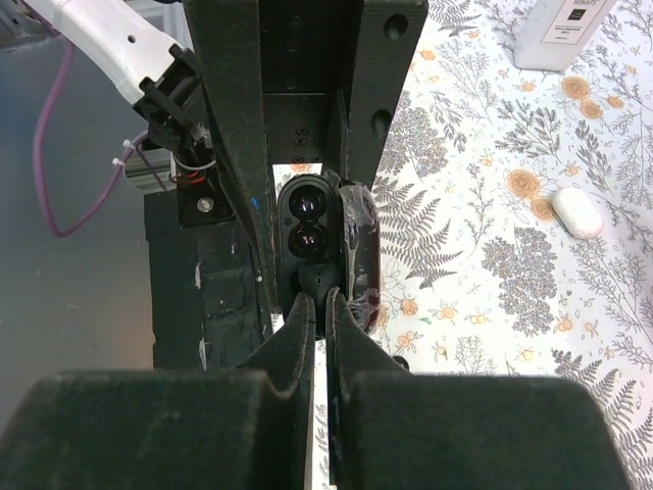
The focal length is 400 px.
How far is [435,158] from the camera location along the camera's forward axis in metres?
0.518

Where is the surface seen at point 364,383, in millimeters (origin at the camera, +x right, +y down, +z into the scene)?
(4, 12, 37)

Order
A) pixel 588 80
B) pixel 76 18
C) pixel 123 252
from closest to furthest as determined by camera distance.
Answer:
pixel 76 18, pixel 123 252, pixel 588 80

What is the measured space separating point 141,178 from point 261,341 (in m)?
0.264

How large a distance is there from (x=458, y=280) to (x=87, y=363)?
425 mm

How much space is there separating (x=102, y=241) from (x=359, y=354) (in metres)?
0.485

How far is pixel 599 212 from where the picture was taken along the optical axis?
0.490m

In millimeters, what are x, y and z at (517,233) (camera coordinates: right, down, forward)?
(230, -20, 481)

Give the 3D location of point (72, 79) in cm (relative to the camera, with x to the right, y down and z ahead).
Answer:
(-36.5, -24.4, 56.9)

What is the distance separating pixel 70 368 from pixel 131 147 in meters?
0.280

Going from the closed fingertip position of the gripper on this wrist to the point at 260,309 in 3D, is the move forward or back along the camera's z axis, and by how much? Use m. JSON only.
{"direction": "forward", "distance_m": 0.305}

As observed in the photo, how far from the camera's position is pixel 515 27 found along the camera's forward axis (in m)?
0.597

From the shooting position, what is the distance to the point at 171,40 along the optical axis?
38.4 cm

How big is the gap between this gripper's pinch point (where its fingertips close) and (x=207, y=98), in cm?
8.2

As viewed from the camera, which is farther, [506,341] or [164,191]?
[164,191]

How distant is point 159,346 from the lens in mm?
440

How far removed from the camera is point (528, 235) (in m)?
0.481

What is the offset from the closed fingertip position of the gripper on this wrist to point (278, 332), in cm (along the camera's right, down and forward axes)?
(-1.1, 0.2, -4.6)

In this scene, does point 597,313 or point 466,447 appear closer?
point 466,447

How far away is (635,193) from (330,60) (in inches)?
20.45

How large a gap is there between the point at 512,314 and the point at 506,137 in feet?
0.781

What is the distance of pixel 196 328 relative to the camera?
1.465ft

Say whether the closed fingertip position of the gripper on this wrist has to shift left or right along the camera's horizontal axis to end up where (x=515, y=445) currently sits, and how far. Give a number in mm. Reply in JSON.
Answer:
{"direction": "right", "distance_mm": 16}

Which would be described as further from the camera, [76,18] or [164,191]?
[164,191]

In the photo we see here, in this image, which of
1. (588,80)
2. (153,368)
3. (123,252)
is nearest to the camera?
(153,368)

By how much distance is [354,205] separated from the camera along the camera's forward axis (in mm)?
144

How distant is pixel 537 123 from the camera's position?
53.6cm
